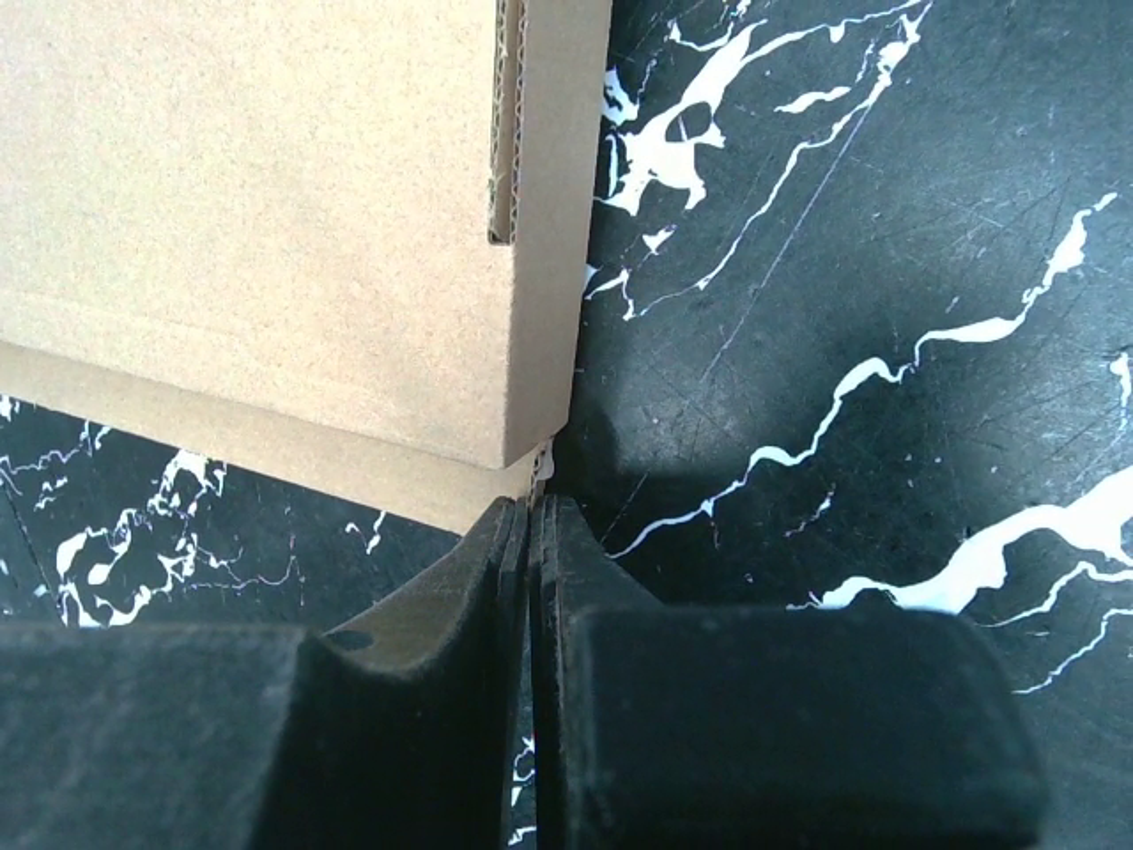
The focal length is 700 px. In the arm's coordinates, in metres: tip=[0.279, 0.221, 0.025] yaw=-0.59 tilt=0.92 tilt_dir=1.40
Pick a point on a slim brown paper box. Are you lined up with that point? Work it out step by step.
Slim brown paper box: pixel (292, 220)
Spot straight below the gripper: (533, 508)
Offset right in the picture ≈ -0.034 m
Offset up in the picture ≈ 0.058 m
Picture right, in the arm's axes = (cos(yaw), sin(yaw)) = (cos(-0.59), sin(-0.59)) = (0.831, -0.556)
Picture up, in the arm's axes = (-sin(yaw), cos(yaw)) = (0.556, 0.831)
Move = offset right × picture right + offset up × picture up = -0.034 × (0.831, -0.556) + 0.058 × (0.556, 0.831) = (0.004, 0.067) m
Goal = tip + move = (0.279, 0.221) + (0.004, 0.067) = (0.283, 0.288) m
Length of the move = √(0.004² + 0.067²) = 0.067 m
Lined up (within 0.02 m)? 0.067 ≥ 0.02, so no
